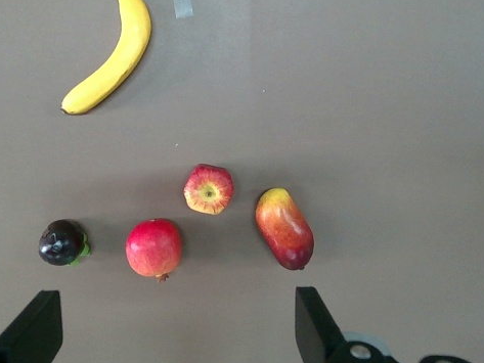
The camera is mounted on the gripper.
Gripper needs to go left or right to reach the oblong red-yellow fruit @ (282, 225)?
For the oblong red-yellow fruit @ (282, 225), it's right.
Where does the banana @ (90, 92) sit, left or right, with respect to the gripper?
Left, that's it.
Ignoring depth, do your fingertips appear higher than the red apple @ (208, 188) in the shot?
No.
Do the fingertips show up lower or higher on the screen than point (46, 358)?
In the photo, the fingertips appear higher than point (46, 358).
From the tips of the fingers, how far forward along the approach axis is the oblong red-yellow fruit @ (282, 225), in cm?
Roughly 36.4cm.
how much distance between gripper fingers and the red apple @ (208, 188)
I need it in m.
Close to 0.356m.
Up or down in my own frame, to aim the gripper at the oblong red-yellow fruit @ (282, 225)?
You'd move down.
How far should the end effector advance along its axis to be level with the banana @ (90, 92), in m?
0.372m ahead.
